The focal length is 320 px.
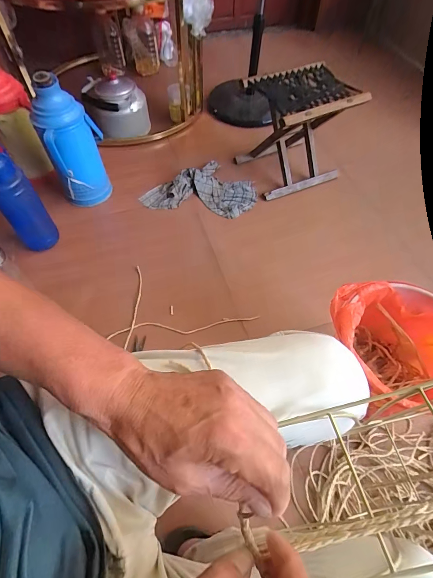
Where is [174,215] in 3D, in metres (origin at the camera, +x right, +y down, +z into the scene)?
(-0.144, -0.253, 1.082)

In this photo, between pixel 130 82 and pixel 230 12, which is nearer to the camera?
pixel 130 82

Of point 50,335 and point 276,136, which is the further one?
point 276,136

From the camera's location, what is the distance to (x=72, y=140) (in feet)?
2.993

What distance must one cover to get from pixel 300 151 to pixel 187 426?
1.282m

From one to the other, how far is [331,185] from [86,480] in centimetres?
115.2

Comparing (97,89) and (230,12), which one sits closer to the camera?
(97,89)

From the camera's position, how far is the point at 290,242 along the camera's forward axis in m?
1.030

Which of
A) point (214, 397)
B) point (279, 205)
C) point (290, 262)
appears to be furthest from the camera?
point (279, 205)

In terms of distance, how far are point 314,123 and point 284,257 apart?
18.65 inches

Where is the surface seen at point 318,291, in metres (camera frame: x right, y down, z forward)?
(0.302, 0.007, 0.940)

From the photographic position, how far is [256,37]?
1272 mm

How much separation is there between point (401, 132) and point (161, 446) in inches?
68.35

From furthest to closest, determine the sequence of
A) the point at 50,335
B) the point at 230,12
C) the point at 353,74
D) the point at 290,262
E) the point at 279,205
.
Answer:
the point at 230,12 → the point at 353,74 → the point at 279,205 → the point at 290,262 → the point at 50,335

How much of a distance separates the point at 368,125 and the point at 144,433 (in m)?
1.671

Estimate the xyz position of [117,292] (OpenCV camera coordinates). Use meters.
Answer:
(-0.319, 0.012, 1.018)

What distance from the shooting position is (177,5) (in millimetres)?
1112

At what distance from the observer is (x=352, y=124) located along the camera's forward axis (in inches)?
56.92

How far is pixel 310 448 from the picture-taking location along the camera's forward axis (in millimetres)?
691

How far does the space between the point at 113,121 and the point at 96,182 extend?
342mm

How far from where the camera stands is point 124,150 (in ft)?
4.085

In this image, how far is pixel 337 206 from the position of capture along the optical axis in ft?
3.638

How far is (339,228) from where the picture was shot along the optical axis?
42.14 inches
